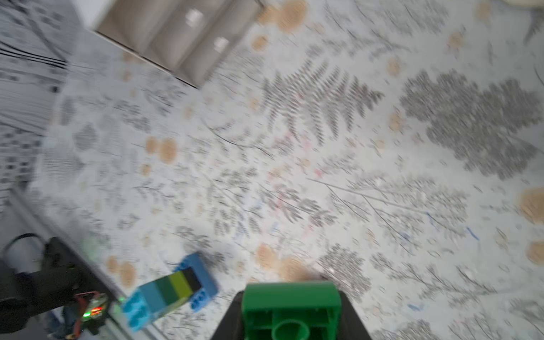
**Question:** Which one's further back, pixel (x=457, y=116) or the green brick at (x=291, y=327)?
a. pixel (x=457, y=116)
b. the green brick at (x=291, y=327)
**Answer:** a.

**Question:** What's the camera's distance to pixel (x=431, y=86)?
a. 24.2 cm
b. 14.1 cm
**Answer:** a.

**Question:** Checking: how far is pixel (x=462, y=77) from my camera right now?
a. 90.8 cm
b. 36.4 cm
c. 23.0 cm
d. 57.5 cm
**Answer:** c.

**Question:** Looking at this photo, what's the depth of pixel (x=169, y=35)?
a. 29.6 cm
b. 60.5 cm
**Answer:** a.

